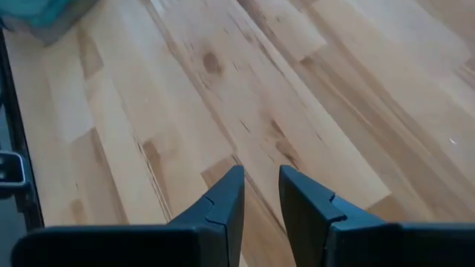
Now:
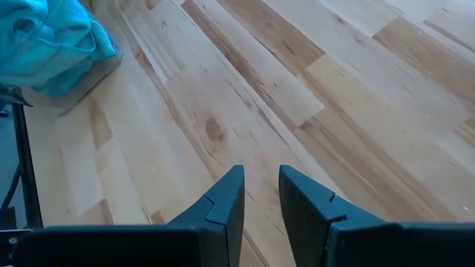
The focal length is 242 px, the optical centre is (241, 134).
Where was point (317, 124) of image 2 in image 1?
[318, 61]
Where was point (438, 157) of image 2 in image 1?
[434, 96]
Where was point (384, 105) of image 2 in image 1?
[388, 44]
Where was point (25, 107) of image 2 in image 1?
[5, 33]
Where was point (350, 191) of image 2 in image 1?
[345, 125]
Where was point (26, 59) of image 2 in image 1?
out of view
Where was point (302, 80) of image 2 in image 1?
[307, 15]
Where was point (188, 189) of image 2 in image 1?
[182, 120]
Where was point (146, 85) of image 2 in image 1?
[141, 15]
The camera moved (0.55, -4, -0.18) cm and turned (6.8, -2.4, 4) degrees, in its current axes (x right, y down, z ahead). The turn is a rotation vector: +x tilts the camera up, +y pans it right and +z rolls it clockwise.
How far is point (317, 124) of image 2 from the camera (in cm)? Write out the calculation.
In image 1: (318, 61)
Lens distortion: small
With the camera's turn undone = (318, 61) rotated by (-6.8, 2.4, -4) degrees = (323, 85)
Disparity in y = 85 − 124 = -39 px
Pixels from centre = 85 − 134 = -49 px
Depth = (focal length × move down − pixels from centre × move ahead) ÷ disparity = (242 × (-4) − (-49) × (-0.18)) ÷ (-39) = (-968 − 8.82) ÷ (-39) = -976.82 ÷ (-39) = 25.0 cm
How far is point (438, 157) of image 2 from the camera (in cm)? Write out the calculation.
In image 1: (434, 96)
Lens distortion: small
With the camera's turn undone = (434, 96) rotated by (-6.8, 2.4, -4) degrees = (446, 110)
Disparity in y = 110 − 157 = -47 px
Pixels from centre = 110 − 134 = -24 px
Depth = (focal length × move down − pixels from centre × move ahead) ÷ disparity = (242 × (-4) − (-24) × (-0.18)) ÷ (-47) = (-968 − 4.32) ÷ (-47) = -972.32 ÷ (-47) = 20.7 cm
